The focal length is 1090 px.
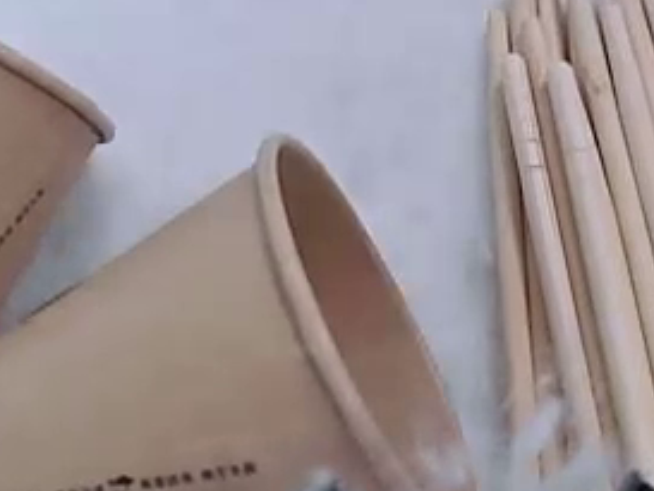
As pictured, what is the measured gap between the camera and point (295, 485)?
0.475 ft

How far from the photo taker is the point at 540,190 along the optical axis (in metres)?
0.20

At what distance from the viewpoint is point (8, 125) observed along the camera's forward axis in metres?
0.18

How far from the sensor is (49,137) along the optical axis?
0.620 ft

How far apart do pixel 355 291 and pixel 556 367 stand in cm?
4.0

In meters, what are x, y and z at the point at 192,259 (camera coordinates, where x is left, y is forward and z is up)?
(0.019, 0.157, -0.002)

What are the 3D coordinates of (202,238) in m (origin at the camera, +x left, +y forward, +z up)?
(0.018, 0.159, 0.001)

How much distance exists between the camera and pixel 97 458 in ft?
0.50

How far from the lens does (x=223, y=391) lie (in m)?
0.15

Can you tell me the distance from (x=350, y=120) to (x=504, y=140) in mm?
32

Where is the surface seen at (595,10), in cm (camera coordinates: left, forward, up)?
(-5.4, 22.0, 4.7)

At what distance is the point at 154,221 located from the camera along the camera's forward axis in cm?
22.5

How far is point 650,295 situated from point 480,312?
32mm

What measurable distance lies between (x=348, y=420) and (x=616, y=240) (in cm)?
8.0

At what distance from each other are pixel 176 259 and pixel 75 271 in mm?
72

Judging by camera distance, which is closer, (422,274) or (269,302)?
(269,302)

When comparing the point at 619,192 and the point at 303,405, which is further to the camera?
the point at 619,192

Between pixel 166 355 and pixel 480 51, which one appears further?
pixel 480 51

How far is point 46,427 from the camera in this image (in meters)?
0.15

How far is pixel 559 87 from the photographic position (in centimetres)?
20.9
